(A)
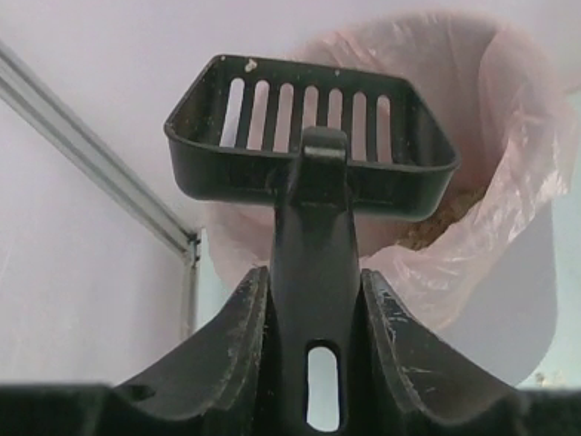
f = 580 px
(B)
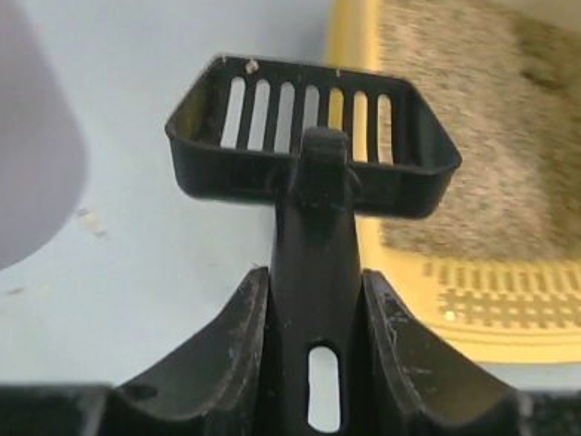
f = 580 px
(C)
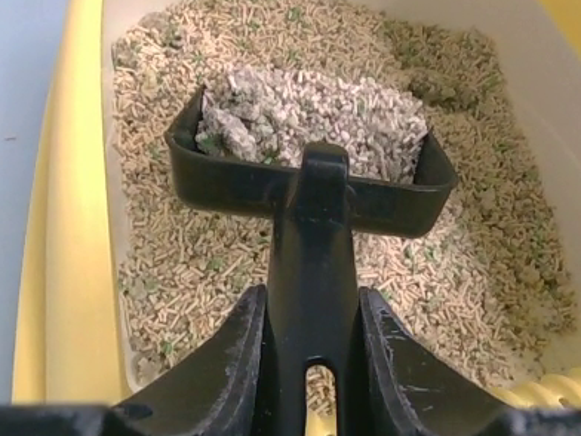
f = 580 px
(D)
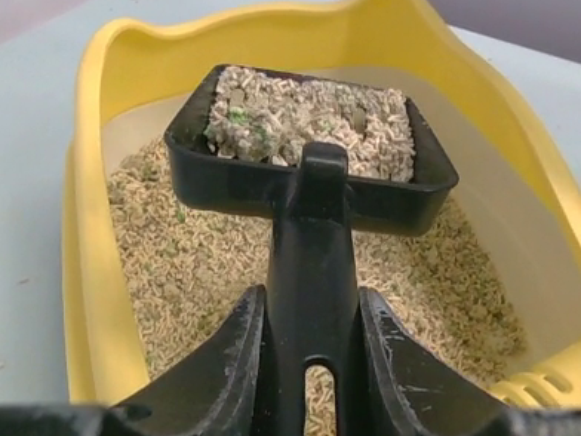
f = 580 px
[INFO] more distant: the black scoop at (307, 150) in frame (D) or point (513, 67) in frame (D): point (513, 67) in frame (D)
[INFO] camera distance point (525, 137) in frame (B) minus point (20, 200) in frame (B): 8.0 cm
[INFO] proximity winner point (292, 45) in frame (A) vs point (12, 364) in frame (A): point (12, 364) in frame (A)
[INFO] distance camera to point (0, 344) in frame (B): 48.3 cm
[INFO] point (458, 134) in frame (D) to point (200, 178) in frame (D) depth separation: 23.0 cm
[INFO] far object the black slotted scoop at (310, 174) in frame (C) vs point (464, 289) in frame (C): point (464, 289) in frame (C)
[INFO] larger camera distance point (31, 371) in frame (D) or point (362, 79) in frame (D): point (362, 79) in frame (D)
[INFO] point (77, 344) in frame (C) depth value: 17.6 cm
